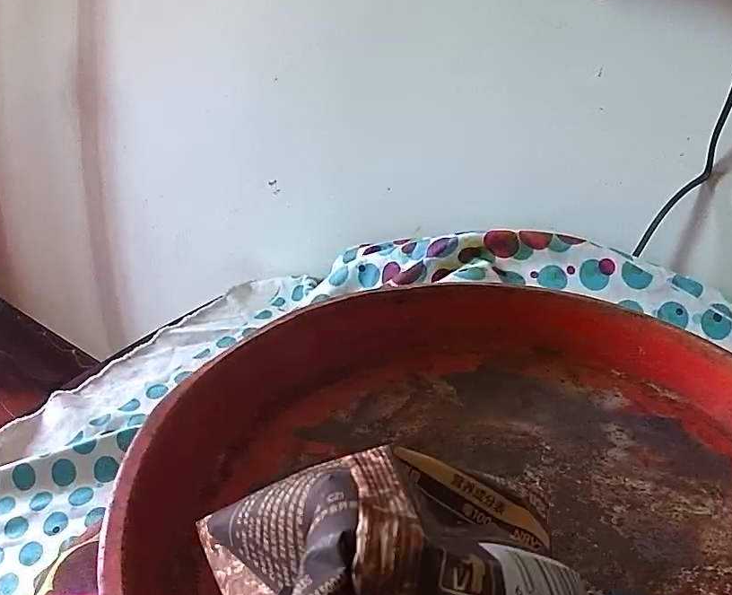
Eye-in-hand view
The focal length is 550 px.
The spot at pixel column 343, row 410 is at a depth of 27 centimetres.
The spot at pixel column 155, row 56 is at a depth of 77 centimetres.
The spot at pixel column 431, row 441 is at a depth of 25 centimetres.
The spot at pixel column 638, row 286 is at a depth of 39 centimetres.
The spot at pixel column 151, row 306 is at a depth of 100 centimetres.
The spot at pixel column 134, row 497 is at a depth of 16 centimetres.
